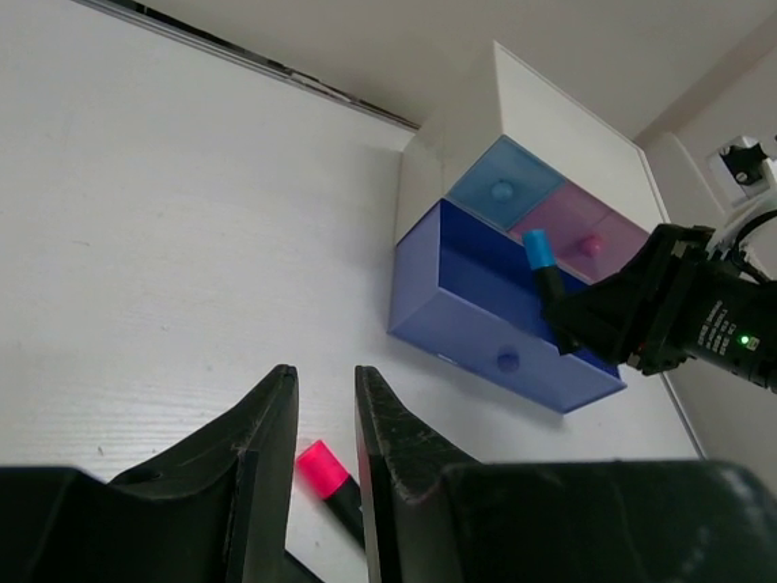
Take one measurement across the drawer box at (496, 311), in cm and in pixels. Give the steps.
Real size ≈ 24.5 cm
Endpoints: (396, 254), (623, 384)
Size in the image = √((623 − 396)² + (384 − 254)²) = 262 px
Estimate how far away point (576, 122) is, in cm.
54.1
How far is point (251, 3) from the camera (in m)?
0.560
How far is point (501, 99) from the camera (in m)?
0.463
